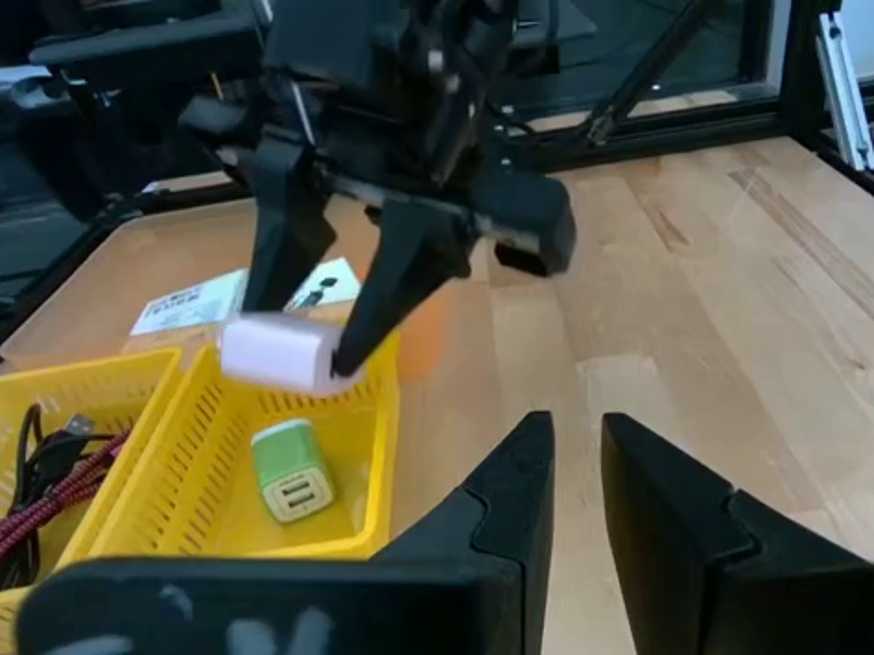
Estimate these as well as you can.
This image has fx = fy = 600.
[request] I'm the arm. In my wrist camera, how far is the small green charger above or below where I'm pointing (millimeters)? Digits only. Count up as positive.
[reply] -107
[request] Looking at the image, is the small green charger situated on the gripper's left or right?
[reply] left
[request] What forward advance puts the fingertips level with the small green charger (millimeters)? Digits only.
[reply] 144
